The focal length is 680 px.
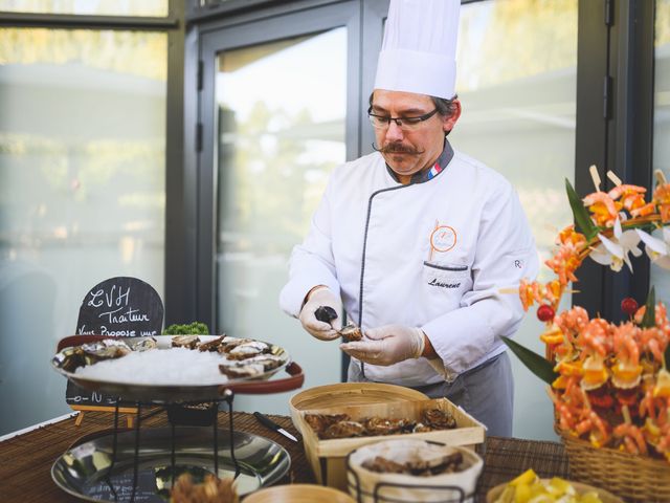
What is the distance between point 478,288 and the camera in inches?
78.8

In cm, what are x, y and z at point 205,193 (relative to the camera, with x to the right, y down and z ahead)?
(-71, -32, 371)

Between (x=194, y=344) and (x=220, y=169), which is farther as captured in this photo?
(x=220, y=169)

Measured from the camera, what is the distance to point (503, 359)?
218 cm

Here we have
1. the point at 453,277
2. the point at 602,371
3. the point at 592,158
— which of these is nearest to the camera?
the point at 602,371

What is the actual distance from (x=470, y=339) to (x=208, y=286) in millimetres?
2203

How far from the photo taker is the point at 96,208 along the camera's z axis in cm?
389

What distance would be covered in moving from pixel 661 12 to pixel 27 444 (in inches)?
96.5

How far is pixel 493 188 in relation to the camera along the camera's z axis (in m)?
2.05

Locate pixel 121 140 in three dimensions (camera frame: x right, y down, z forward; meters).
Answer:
(-1.22, -0.63, 3.87)

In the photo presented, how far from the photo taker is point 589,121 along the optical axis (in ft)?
8.33

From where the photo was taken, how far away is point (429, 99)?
2027 millimetres

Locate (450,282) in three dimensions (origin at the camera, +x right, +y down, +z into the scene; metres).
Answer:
(0.34, 0.09, 2.01)

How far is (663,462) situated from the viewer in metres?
1.12

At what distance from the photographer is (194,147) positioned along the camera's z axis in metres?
3.69

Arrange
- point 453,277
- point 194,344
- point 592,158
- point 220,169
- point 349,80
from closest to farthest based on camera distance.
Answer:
point 194,344 → point 453,277 → point 592,158 → point 349,80 → point 220,169

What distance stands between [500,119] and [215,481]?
2.23 meters

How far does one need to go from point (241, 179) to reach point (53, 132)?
1151mm

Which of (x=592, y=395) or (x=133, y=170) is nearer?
(x=592, y=395)

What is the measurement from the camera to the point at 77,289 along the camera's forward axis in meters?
3.93

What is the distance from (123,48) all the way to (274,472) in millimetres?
3094

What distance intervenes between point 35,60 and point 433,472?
11.9 feet

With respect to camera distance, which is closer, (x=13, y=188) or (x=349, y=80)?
(x=349, y=80)
